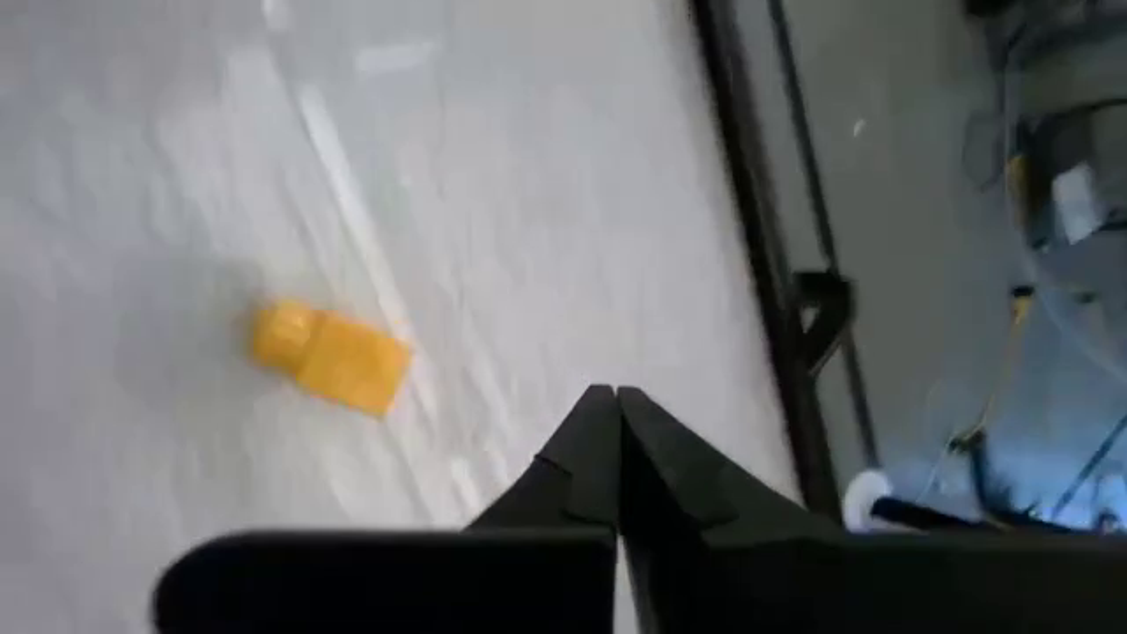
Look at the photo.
[request] What's the small yellow block at column 346, row 361's width?
a. 3.0 centimetres
b. 1.4 centimetres
c. 0.7 centimetres
d. 6.5 centimetres
[reply] a
[request] The small yellow block at column 346, row 361 — real length?
a. 11.9 centimetres
b. 3.0 centimetres
c. 5.9 centimetres
[reply] c
